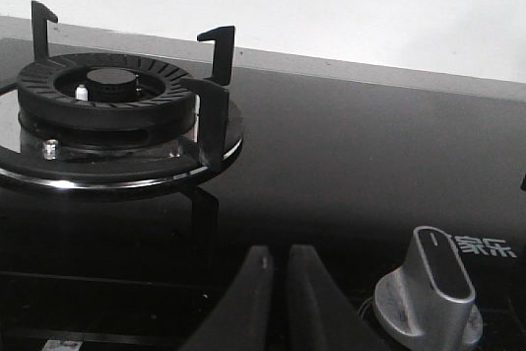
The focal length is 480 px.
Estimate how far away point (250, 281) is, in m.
0.092
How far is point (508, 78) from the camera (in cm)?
61.2
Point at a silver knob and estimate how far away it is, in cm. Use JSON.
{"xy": [429, 294], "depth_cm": 17.6}
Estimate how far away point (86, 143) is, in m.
0.281
